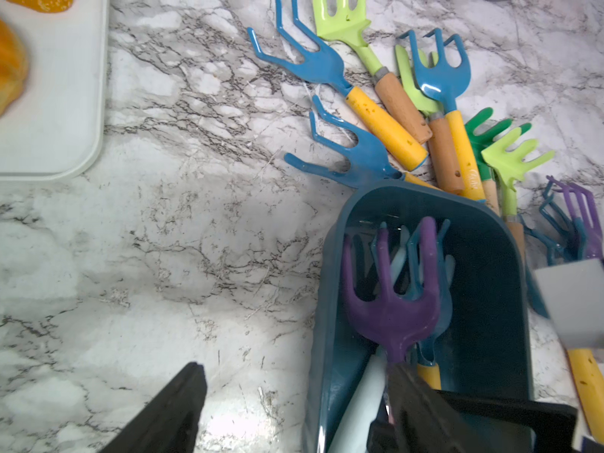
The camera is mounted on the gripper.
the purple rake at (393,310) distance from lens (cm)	20.6
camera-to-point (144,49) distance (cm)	22.6
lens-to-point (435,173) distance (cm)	28.9
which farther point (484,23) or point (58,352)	point (484,23)
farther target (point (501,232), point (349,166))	point (349,166)
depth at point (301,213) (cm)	23.6
